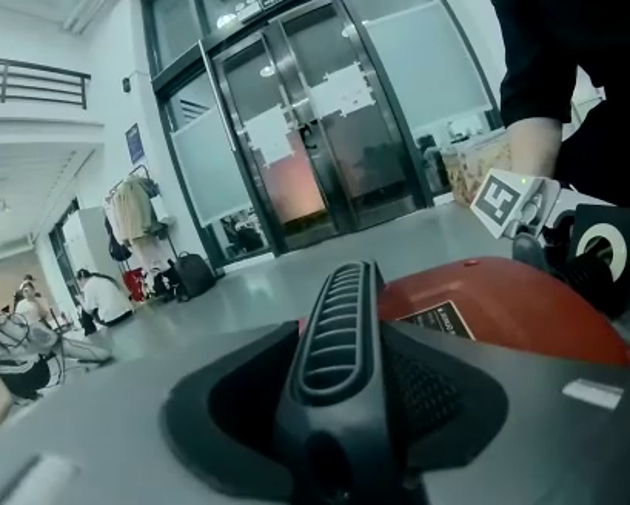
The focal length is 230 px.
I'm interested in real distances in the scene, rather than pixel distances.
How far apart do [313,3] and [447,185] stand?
2392 mm

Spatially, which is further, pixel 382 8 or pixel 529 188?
pixel 382 8

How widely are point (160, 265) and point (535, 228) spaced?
3.292 meters

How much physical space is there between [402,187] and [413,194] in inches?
5.18

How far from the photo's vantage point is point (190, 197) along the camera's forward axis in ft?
9.049

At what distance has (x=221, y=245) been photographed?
2.964 meters

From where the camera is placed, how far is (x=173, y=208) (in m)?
2.518

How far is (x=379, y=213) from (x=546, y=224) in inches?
82.19

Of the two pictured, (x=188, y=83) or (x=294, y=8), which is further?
(x=188, y=83)

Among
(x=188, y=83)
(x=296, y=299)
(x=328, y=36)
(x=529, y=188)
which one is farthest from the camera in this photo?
(x=188, y=83)

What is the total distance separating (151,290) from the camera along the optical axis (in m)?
2.517

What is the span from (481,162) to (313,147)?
1.530 meters

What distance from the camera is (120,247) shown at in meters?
2.553

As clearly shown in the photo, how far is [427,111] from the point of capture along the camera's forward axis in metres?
1.780

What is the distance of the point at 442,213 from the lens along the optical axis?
5.746 ft

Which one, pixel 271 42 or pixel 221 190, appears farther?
pixel 221 190

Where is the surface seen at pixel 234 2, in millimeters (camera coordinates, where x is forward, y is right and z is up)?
(1832, -1109, 3064)

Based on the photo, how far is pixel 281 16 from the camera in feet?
5.576

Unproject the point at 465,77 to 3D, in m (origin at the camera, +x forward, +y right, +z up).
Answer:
(1.548, 1.441, 1.621)

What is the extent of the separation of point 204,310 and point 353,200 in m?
1.665

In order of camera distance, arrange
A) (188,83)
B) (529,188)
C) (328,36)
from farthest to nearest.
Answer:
1. (188,83)
2. (328,36)
3. (529,188)

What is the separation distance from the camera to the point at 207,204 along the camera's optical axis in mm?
2747

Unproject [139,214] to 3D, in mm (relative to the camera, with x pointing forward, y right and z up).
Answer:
(2136, -1853, 328)
